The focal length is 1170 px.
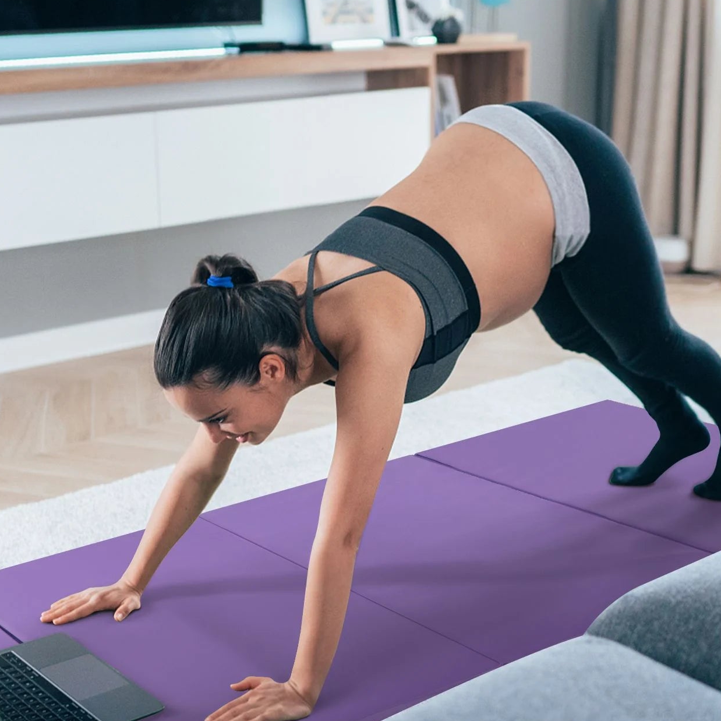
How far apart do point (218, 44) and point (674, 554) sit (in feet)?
8.74

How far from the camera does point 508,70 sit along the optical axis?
4363mm

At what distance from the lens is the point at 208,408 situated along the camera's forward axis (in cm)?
145

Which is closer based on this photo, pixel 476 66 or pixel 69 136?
pixel 69 136

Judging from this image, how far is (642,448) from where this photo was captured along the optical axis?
7.82 ft

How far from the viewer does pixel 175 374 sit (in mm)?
1415

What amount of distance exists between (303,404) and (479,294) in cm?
165

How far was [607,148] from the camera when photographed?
194cm

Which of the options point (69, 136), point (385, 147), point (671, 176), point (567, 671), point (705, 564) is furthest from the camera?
point (671, 176)

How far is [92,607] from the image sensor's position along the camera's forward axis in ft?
5.69

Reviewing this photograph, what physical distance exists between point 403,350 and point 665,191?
12.0 feet

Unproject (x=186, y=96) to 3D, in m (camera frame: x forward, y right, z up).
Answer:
(3.85, -0.57, 0.87)

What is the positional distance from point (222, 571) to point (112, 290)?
216cm

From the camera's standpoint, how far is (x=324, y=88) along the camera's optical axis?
13.7ft

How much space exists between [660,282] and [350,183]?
7.19 ft

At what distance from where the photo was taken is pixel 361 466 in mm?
1428

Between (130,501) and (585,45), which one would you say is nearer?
(130,501)

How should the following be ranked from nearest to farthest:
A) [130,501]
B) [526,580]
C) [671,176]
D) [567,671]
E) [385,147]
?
1. [567,671]
2. [526,580]
3. [130,501]
4. [385,147]
5. [671,176]

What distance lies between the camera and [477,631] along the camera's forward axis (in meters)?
1.68

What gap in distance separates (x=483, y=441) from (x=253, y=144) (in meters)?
1.70

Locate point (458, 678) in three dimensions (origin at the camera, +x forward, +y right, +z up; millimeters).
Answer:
(1548, 131, -424)

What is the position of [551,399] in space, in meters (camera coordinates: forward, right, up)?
(3.30, 0.54, -0.11)

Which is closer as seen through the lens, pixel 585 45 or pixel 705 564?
pixel 705 564
